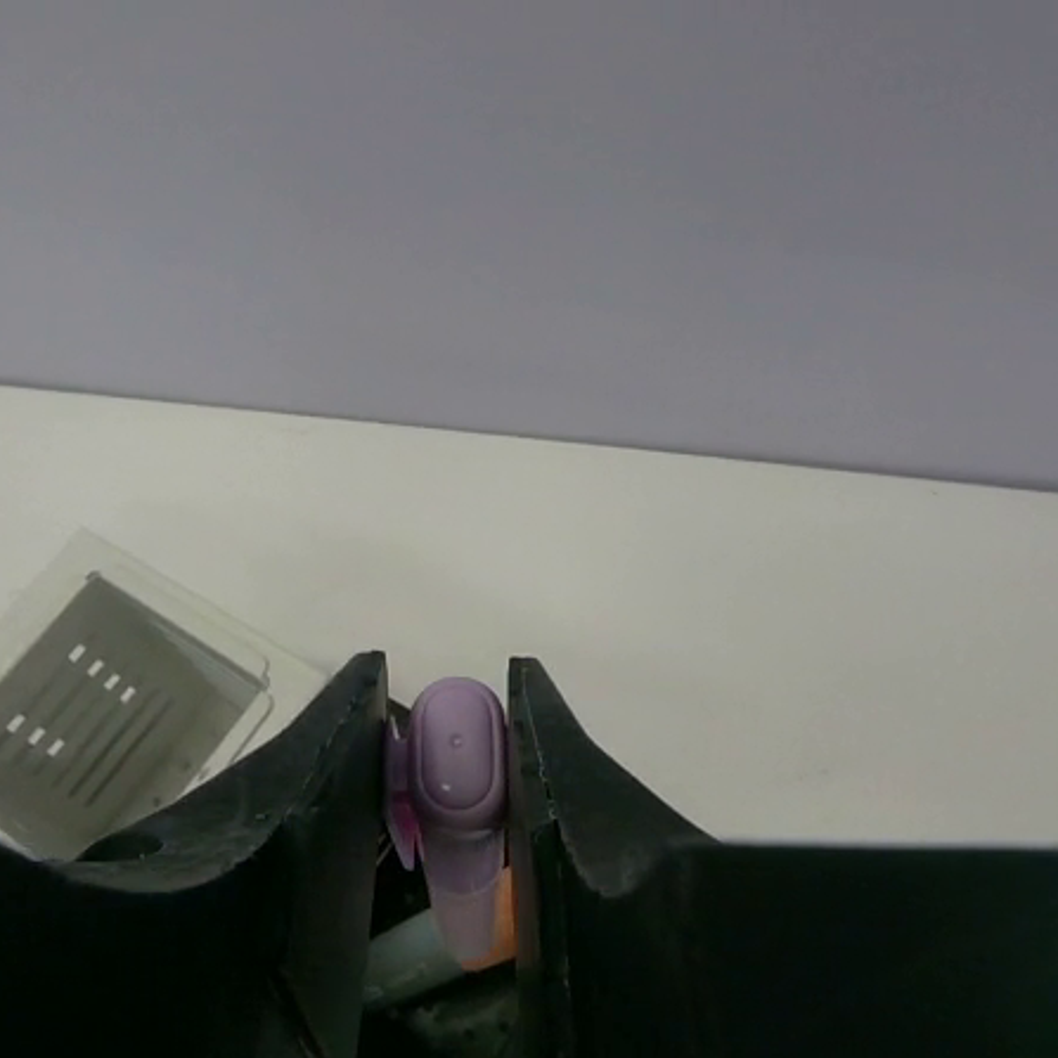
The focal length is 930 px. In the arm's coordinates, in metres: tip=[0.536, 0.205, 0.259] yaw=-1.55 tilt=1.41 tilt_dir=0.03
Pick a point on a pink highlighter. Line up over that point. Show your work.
Pink highlighter: at (448, 775)
Spot straight below the gripper: (542, 935)
Error right in the image ≈ 0.003 m
Error up in the image ≈ -0.019 m, after correcting for the viewing angle (in raw pixels, the point is above the landing spot)
Image right, in the arm's axes = (cos(yaw), sin(yaw)) = (cos(-1.55), sin(-1.55)) = (0.021, -1.000)
Image up, in the arm's axes = (-sin(yaw), cos(yaw)) = (1.000, 0.021)
Move = error right × image right + error up × image up = 0.003 × (0.021, -1.000) + (-0.019) × (1.000, 0.021) = (-0.019, -0.003) m
New position = tip + move = (0.536, 0.205) + (-0.019, -0.003) = (0.517, 0.202) m
Length of the move = √((-0.019)² + (-0.003)²) = 0.019 m
Lined up already (within 0.02 m)? 0.019 < 0.02, so yes
